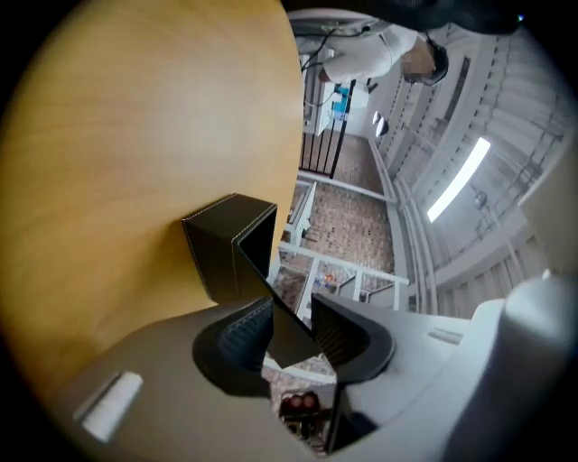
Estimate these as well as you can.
Relative to the camera, the spot at pixel (x=393, y=231) sits at a depth of 2.3m.
Relative to the camera, the spot at pixel (x=347, y=185) sits at a depth of 2.8m.
Relative to the camera, the spot at pixel (x=348, y=256) sits at a depth of 1.9m.
Relative to the camera, the spot at pixel (x=396, y=297) sits at a depth of 1.0m.
Relative to the camera, the spot at pixel (x=212, y=264) sits at a depth of 0.2m.
Relative to the camera, the spot at pixel (x=407, y=209) sits at a depth of 2.2m.
The real-world distance between the spot at pixel (x=347, y=185) and the box at (x=222, y=249) is approximately 3.1m.
